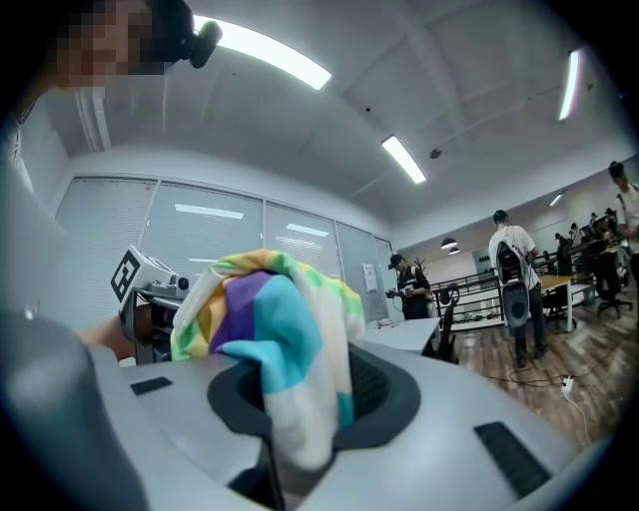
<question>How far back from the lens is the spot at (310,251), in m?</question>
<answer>1.768 m</answer>
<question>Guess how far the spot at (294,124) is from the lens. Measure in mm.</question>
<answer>1663 mm</answer>
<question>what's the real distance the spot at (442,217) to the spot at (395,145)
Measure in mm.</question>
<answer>2215 mm</answer>
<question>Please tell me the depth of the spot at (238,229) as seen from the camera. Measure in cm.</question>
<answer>128.6 cm</answer>
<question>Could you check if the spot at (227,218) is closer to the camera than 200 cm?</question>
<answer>yes</answer>
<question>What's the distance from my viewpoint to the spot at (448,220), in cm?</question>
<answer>259.6 cm</answer>
